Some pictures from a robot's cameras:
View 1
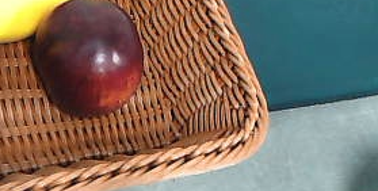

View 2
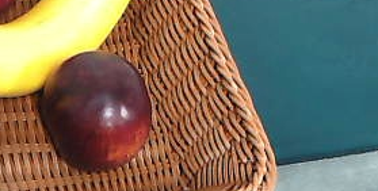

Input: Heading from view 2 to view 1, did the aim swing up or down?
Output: down
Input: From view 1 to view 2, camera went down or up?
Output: up
